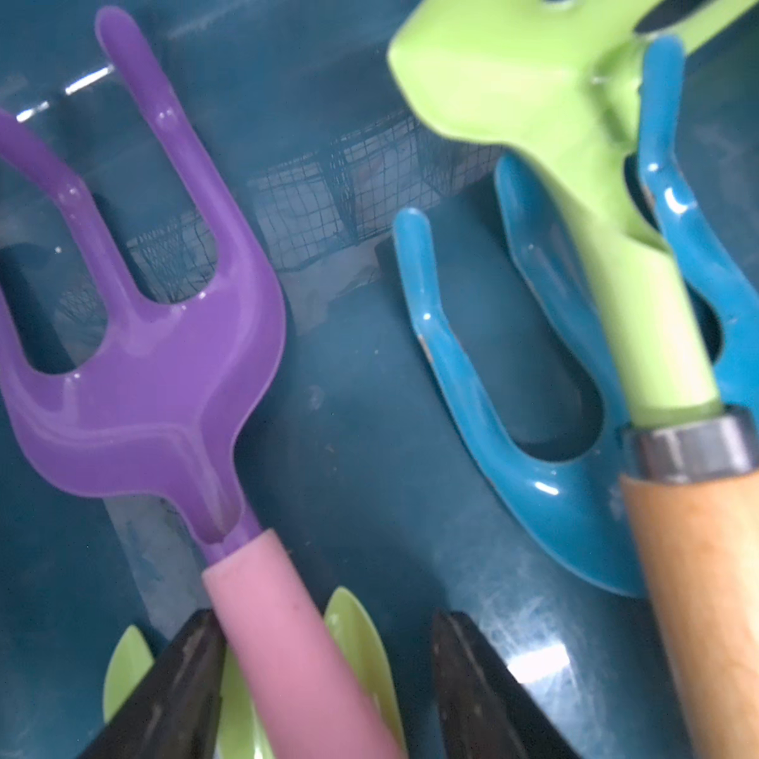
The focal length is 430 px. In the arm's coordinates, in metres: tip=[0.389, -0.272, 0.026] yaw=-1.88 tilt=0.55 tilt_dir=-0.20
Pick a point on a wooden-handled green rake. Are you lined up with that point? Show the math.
Wooden-handled green rake: at (709, 577)
Spot straight below the gripper: (325, 627)
Offset right in the image ≈ 0.061 m
Offset up in the image ≈ 0.019 m
Image right, in the arm's axes = (cos(yaw), sin(yaw)) = (cos(-1.88), sin(-1.88)) = (-0.304, -0.953)
Image up, in the arm's axes = (-sin(yaw), cos(yaw)) = (0.953, -0.304)
Move = offset right × image right + offset up × image up = 0.061 × (-0.304, -0.953) + 0.019 × (0.953, -0.304) = (0.000, -0.064) m
New position = tip + move = (0.389, -0.272) + (0.000, -0.064) = (0.389, -0.336) m
Distance to move = √(0.000² + (-0.064)²) = 0.064 m
Lined up (within 0.02 m)? 0.064 ≥ 0.02, so no
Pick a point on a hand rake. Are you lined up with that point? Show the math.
Hand rake: at (133, 395)
Spot straight below the gripper: (325, 627)
Offset right in the image ≈ -0.044 m
Offset up in the image ≈ 0.048 m
Image right, in the arm's axes = (cos(yaw), sin(yaw)) = (cos(-1.88), sin(-1.88)) = (-0.304, -0.953)
Image up, in the arm's axes = (-sin(yaw), cos(yaw)) = (0.953, -0.304)
Move = offset right × image right + offset up × image up = -0.044 × (-0.304, -0.953) + 0.048 × (0.953, -0.304) = (0.059, 0.027) m
New position = tip + move = (0.389, -0.272) + (0.059, 0.027) = (0.448, -0.245) m
Distance to move = √(0.059² + 0.027²) = 0.065 m
Lined up (within 0.02 m)? 0.065 ≥ 0.02, so no
